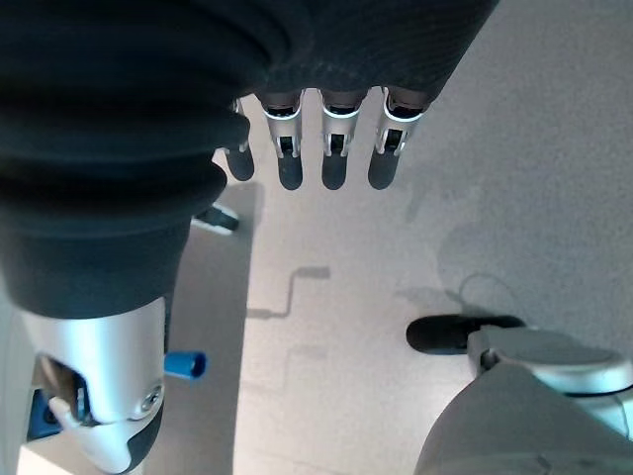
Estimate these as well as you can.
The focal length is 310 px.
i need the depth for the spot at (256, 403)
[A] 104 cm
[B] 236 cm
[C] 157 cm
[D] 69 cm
[D] 69 cm
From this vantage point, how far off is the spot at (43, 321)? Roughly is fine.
7 cm
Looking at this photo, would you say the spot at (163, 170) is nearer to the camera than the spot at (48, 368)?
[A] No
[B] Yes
[B] Yes
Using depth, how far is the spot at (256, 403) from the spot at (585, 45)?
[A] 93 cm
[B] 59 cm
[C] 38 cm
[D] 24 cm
[A] 93 cm
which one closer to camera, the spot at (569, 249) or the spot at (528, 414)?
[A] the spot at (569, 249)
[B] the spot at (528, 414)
[B] the spot at (528, 414)
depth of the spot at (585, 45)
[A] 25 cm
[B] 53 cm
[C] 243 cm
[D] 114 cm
[B] 53 cm
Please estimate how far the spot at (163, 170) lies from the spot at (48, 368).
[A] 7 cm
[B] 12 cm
[A] 7 cm
